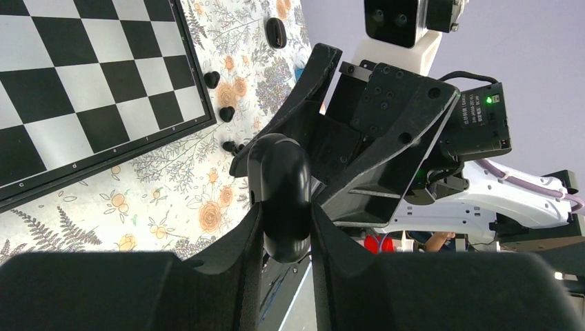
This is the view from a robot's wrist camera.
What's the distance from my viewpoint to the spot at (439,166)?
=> Around 29.3 centimeters.
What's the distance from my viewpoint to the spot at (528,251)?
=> Around 44.6 centimeters.
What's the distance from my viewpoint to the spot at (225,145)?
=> Around 41.9 centimeters.
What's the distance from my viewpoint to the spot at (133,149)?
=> Around 27.8 centimeters.
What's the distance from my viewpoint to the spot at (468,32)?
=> Around 64.3 centimeters.
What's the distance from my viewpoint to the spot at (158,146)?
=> Around 30.1 centimeters.
